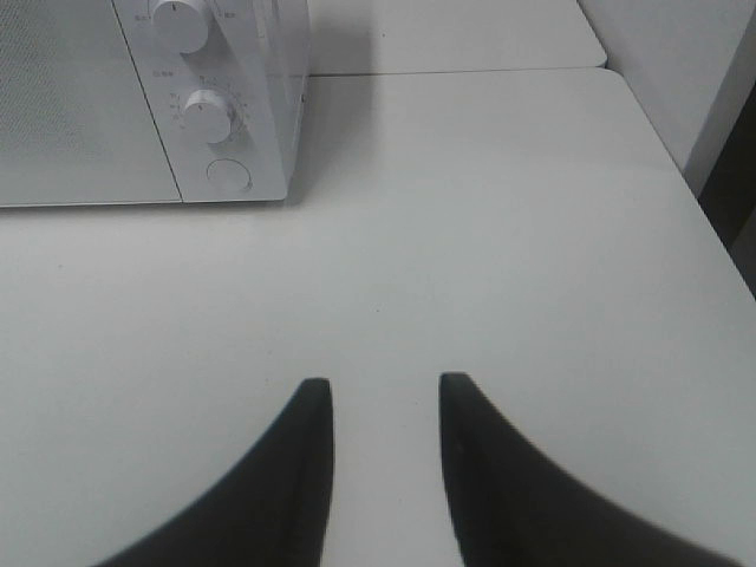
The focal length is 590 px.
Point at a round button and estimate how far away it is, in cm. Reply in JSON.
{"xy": [182, 23], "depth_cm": 38.7}
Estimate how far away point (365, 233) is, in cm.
51.2
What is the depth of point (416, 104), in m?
0.647
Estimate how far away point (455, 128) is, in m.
0.615
